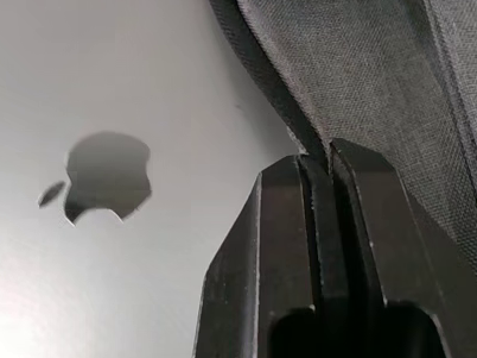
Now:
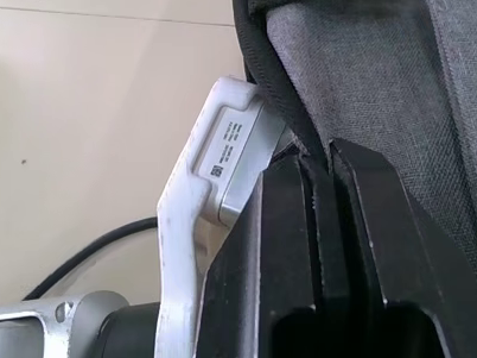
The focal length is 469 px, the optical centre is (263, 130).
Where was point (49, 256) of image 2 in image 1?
out of view
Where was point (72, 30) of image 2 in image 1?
out of view
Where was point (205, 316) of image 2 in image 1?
on the gripper
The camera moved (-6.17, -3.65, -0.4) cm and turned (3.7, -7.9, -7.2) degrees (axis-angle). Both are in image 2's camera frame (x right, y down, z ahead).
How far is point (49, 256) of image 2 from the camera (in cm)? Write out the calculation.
In image 1: out of view, so can't triangulate
Estimated depth ≈ 22.6 cm
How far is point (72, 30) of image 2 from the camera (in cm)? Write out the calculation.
In image 1: out of view, so can't triangulate
Estimated depth ≈ 31.8 cm
